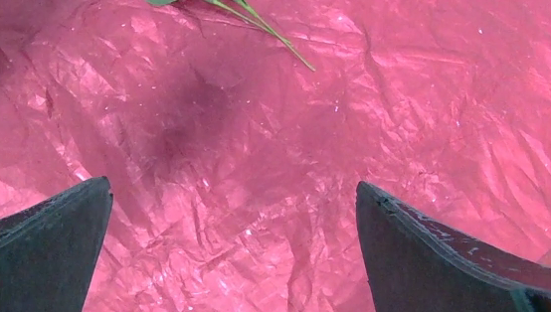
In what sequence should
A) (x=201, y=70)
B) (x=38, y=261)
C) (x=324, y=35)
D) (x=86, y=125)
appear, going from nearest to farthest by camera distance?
(x=38, y=261), (x=86, y=125), (x=201, y=70), (x=324, y=35)

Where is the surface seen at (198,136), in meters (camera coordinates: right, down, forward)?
(-0.051, -0.013, 0.280)

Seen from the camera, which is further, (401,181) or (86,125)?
(401,181)

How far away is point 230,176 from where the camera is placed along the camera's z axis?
28.6 centimetres

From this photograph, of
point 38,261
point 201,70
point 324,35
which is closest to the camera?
point 38,261

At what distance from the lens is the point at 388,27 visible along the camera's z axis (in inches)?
12.39

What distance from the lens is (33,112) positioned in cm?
24.9

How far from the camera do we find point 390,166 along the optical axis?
311mm

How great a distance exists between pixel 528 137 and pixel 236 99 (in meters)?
0.219

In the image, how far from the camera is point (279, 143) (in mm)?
294

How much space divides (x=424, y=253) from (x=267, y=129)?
20.5 cm

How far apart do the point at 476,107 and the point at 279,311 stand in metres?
0.205

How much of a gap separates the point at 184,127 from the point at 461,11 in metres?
0.224

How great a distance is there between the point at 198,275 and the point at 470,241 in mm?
215

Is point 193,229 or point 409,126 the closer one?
point 193,229

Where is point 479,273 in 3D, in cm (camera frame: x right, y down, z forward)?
(3.5, 2.0, 7.6)

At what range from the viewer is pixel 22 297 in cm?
9.1

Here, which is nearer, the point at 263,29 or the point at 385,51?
the point at 263,29

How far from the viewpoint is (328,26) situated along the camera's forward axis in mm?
304

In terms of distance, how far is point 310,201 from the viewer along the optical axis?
0.298 metres

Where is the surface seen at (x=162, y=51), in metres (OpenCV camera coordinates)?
(-0.074, -0.069, 0.274)

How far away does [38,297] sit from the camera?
98 millimetres

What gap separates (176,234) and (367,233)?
0.565ft
